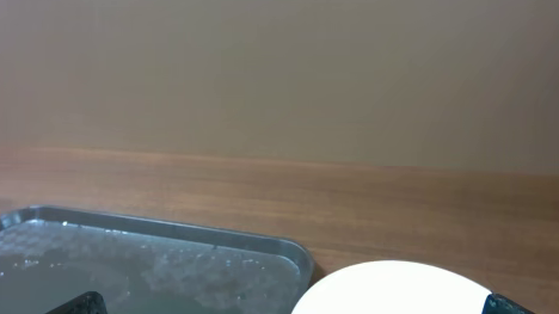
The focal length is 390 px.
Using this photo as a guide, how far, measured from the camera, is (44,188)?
1.949ft

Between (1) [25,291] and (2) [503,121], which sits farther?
(2) [503,121]

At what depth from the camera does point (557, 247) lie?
40.8 cm

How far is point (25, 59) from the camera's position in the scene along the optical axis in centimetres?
68.7

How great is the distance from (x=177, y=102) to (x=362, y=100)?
0.304 m

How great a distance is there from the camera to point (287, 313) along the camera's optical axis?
0.336 m

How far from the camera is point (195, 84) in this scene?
2.084 ft

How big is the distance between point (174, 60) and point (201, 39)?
0.058 m

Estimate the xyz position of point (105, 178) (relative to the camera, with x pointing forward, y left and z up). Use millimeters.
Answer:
(616, 272, -34)

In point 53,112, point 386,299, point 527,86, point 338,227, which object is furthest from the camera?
point 53,112

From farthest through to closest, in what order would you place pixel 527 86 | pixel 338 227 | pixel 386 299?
pixel 527 86 → pixel 338 227 → pixel 386 299

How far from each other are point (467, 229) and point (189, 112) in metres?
0.458

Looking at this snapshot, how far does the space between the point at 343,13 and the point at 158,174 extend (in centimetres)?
36.9

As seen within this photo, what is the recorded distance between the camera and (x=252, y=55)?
59.5cm

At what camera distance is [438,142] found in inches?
22.97

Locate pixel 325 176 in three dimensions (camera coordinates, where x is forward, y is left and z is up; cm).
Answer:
(59.5, -7.1, -3.0)

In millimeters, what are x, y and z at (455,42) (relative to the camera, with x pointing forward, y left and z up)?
(525, -242, 157)

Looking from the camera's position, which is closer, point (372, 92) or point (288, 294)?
point (288, 294)

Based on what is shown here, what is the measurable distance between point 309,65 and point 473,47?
0.228 m

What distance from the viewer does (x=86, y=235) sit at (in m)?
0.463

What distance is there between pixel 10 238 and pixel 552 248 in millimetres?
621

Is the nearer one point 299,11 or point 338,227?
point 338,227

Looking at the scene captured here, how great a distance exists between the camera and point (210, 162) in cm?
65.5
